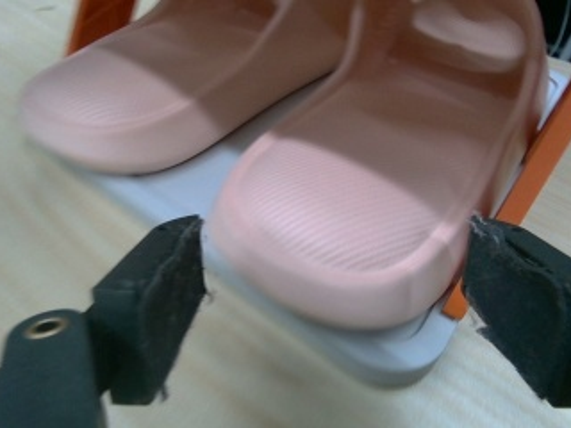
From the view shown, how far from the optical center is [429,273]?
114 mm

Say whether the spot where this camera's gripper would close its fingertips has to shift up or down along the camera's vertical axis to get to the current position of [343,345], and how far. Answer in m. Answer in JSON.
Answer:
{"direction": "down", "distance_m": 0.035}

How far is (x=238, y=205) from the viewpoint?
126 millimetres

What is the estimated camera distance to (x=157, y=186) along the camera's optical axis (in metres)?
0.174

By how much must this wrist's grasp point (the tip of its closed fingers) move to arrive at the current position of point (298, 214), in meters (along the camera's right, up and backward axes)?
(-0.009, 0.006, -0.009)

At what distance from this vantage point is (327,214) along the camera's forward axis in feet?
0.395

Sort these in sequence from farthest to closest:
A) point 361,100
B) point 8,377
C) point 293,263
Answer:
point 361,100 > point 293,263 > point 8,377

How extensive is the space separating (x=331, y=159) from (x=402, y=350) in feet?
0.221

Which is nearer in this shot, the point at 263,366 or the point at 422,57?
the point at 263,366

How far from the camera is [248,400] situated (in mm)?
122

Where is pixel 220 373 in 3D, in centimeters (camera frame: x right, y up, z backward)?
(-2.1, -5.2, -12.8)

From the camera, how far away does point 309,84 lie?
0.240 meters

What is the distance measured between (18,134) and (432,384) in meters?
0.237

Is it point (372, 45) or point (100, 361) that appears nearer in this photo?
point (100, 361)

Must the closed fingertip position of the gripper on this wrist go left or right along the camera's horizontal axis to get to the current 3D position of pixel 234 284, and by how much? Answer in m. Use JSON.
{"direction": "left", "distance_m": 0.031}

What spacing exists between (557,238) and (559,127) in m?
0.083

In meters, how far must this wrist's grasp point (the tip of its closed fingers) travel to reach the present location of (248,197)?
0.032

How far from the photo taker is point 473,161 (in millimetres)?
143

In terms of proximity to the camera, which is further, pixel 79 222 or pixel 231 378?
pixel 79 222

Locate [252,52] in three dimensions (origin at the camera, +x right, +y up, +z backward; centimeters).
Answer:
(-1.7, 8.3, -19.8)

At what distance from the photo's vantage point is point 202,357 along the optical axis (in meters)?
0.131

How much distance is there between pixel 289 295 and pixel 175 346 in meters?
0.043

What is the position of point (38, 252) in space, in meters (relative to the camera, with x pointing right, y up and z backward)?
(-0.101, -0.016, -0.161)

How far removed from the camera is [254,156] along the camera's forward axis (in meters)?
0.141

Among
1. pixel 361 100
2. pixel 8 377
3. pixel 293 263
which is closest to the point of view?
pixel 8 377

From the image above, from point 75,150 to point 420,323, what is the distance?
148 mm

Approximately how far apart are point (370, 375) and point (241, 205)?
0.067 metres
